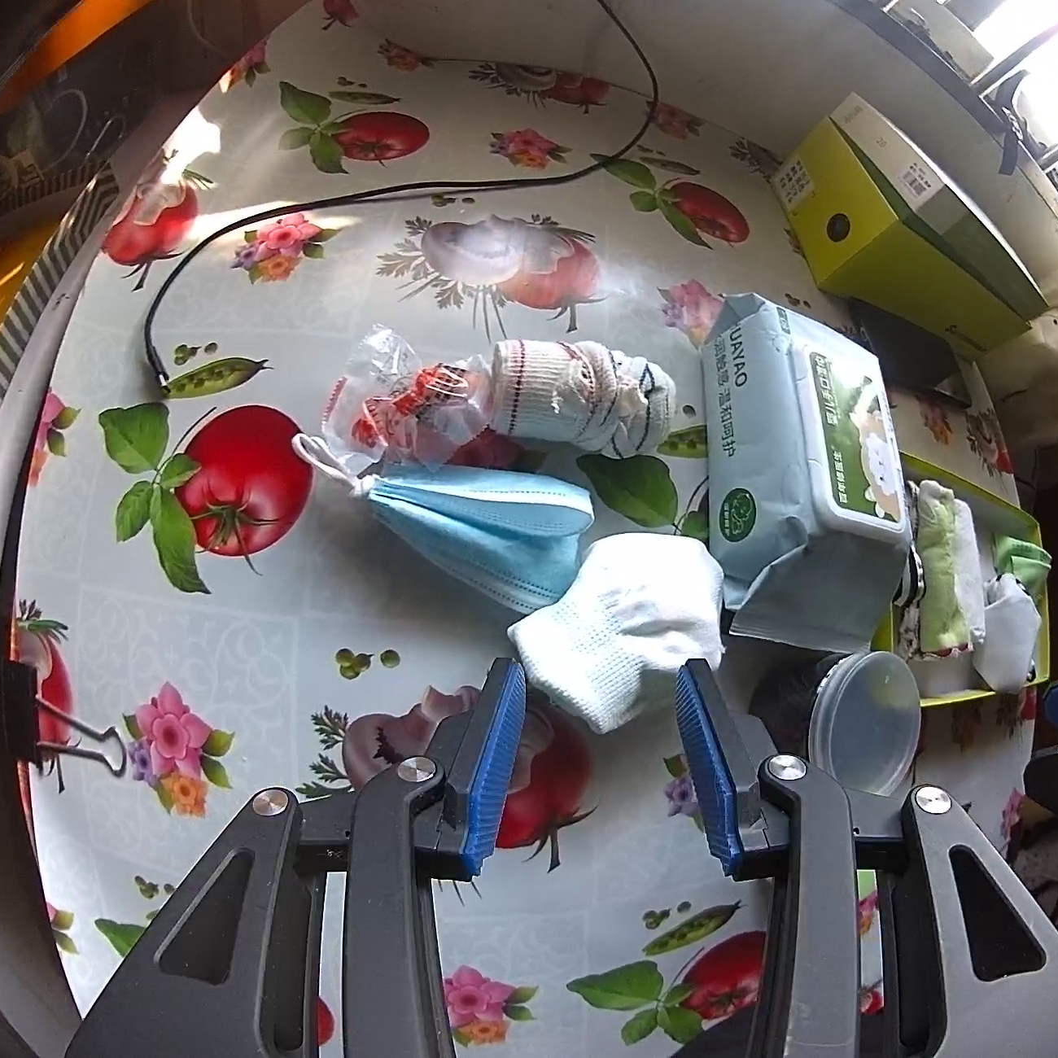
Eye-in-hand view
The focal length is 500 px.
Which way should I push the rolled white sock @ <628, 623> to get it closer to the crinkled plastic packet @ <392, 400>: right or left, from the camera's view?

left

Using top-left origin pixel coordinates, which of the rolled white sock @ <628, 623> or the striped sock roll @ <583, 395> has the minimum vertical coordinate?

the striped sock roll

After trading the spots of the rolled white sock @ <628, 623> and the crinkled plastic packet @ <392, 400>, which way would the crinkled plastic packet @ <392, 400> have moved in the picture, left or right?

right

